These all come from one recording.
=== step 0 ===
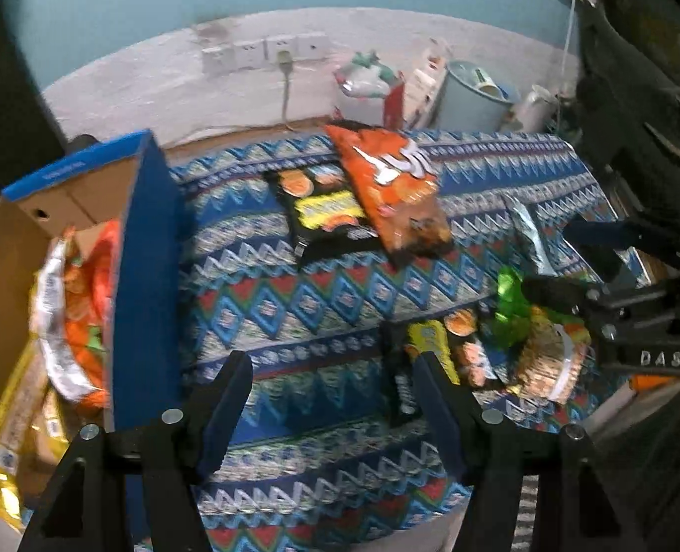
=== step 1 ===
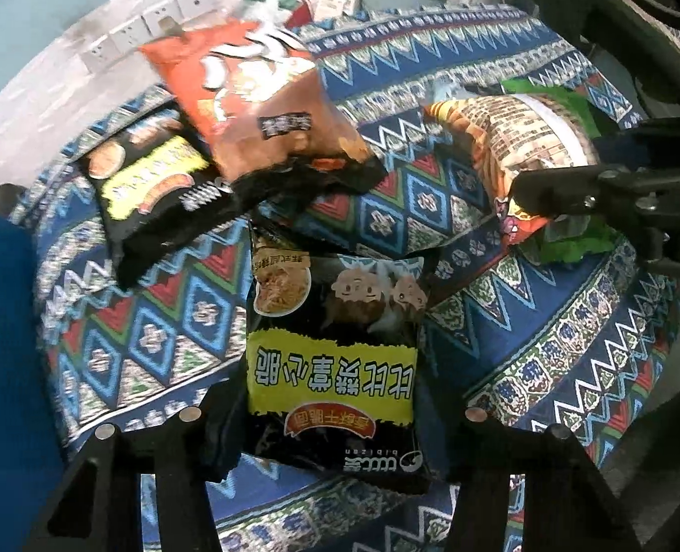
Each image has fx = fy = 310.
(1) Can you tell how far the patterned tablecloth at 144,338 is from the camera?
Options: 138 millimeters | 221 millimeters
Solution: 138 millimeters
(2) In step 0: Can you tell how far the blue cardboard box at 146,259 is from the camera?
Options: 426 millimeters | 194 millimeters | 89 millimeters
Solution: 194 millimeters
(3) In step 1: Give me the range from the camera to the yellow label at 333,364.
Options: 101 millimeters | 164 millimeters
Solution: 101 millimeters
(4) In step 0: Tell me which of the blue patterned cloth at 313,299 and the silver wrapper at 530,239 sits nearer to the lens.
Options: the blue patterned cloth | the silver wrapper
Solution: the blue patterned cloth
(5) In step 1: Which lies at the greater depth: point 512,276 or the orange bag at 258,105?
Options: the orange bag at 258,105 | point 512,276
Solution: point 512,276
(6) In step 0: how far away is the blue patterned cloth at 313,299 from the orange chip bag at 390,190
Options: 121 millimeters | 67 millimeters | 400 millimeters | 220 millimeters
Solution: 121 millimeters
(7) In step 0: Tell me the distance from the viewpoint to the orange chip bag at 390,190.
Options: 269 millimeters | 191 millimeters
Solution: 269 millimeters
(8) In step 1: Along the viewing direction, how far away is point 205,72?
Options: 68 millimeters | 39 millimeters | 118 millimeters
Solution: 118 millimeters
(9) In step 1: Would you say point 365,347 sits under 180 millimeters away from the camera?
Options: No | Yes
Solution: Yes
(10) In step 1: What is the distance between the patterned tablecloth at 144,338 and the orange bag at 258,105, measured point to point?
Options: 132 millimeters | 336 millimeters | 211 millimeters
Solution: 132 millimeters
